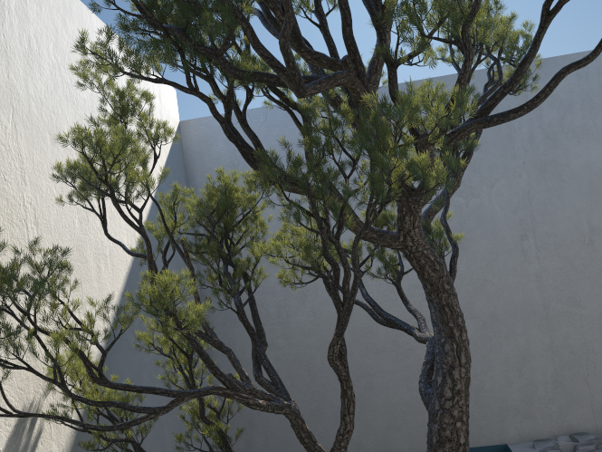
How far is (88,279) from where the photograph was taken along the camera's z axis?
4.06m

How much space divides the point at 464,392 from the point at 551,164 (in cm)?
338

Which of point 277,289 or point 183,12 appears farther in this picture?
point 277,289

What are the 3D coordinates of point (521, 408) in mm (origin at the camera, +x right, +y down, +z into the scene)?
(1608, 1329, 5763)

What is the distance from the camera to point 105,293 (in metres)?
4.26

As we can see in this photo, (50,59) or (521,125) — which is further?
(521,125)

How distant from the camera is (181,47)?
2.56m

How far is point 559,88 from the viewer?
19.6 ft

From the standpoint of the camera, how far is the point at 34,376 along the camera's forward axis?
10.9 feet

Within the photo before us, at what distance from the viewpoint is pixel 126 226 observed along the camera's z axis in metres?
4.75

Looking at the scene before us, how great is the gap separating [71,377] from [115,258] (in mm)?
1483

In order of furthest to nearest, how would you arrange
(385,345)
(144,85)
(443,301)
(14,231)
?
(385,345) > (144,85) > (14,231) > (443,301)

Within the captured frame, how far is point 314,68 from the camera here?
323 centimetres

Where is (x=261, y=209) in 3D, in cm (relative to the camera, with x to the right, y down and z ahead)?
(-19, -8, 391)

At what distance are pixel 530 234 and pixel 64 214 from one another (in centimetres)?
346

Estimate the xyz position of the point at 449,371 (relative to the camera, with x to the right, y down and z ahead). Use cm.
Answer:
(56, 55, 298)

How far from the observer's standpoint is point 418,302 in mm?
5952

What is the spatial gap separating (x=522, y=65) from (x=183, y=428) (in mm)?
3632

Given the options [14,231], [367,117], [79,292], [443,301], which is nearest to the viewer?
[367,117]

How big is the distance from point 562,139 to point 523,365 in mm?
1668

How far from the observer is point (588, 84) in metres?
5.96

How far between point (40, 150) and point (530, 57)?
2318mm

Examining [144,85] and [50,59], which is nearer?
[50,59]
